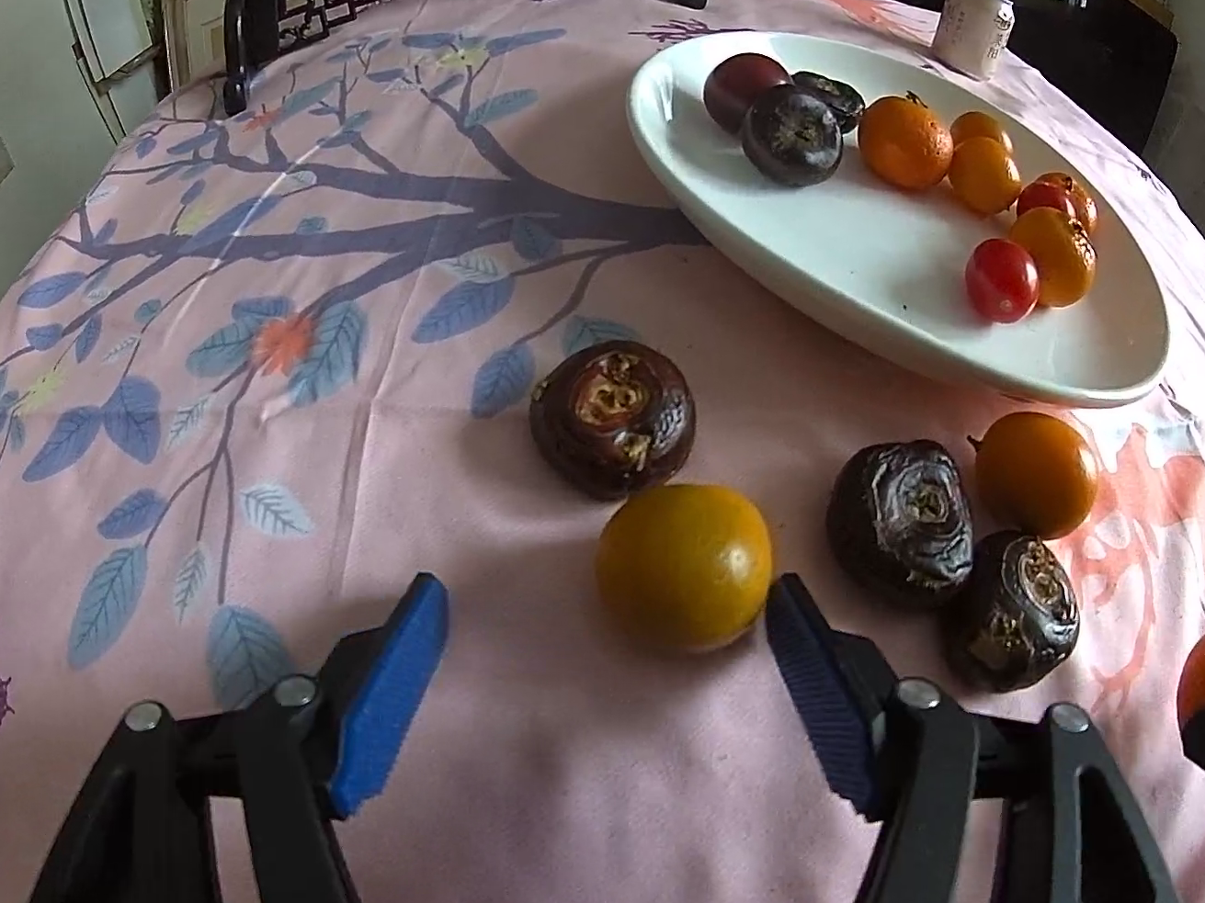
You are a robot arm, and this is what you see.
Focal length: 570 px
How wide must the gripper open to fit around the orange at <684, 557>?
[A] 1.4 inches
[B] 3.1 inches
[A] 1.4 inches

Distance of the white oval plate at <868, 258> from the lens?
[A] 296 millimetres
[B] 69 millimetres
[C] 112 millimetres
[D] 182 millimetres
[D] 182 millimetres

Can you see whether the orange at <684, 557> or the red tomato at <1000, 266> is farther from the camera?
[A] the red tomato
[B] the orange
[A] the red tomato

